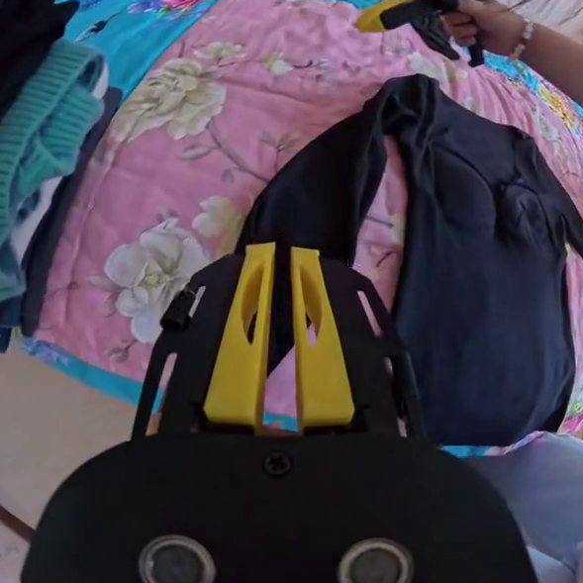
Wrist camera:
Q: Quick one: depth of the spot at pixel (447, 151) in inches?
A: 14.6 inches
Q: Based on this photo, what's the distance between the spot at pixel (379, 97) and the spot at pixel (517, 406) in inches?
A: 20.6 inches
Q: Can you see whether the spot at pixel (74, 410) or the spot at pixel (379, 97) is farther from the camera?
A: The spot at pixel (379, 97)
